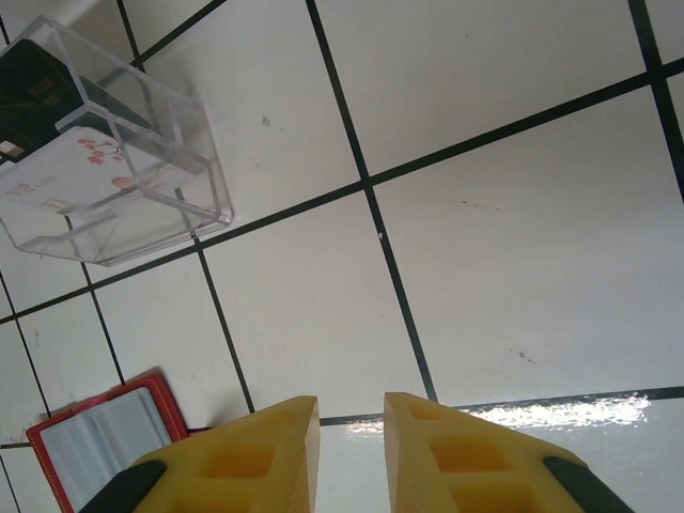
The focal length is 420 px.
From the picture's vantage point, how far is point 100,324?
26.8cm

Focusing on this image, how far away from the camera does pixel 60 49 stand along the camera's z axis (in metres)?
0.152

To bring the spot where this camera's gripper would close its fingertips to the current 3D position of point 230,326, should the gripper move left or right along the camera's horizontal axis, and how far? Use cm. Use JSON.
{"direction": "left", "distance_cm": 6.0}

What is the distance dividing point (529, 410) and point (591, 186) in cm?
8.5

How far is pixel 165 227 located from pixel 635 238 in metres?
0.210

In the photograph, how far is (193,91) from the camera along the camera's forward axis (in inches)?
8.00

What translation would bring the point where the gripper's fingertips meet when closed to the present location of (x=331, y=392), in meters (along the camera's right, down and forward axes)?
(-0.007, 0.028, 0.106)

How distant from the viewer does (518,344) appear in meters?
0.158

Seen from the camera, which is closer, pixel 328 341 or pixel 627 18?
pixel 627 18

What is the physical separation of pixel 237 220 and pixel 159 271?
65 millimetres

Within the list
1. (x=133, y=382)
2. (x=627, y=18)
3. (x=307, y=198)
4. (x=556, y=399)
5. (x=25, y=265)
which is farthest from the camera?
(x=25, y=265)

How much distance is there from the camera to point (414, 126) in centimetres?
16.1

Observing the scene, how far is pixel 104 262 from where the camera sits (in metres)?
0.253

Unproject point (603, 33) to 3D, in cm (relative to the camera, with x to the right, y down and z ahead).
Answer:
(8.2, -7.1, 13.0)

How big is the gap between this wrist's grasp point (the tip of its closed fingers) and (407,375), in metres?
0.092

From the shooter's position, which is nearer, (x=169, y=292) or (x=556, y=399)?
(x=556, y=399)

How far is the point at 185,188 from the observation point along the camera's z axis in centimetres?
21.4

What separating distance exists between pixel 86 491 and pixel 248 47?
12.43 inches

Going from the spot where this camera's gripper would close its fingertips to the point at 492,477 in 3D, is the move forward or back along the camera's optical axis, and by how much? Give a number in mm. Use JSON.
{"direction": "back", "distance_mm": 36}

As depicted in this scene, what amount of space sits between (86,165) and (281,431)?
167 mm

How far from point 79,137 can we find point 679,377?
0.232 metres

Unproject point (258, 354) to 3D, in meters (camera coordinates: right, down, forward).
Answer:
(-0.042, 0.047, 0.214)

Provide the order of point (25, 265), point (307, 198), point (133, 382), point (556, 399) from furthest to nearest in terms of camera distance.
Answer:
point (25, 265)
point (133, 382)
point (307, 198)
point (556, 399)

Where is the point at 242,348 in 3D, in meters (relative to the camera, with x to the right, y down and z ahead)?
(-0.052, 0.045, 0.219)

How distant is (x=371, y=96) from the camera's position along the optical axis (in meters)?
0.166

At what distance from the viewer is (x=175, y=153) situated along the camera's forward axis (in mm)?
192
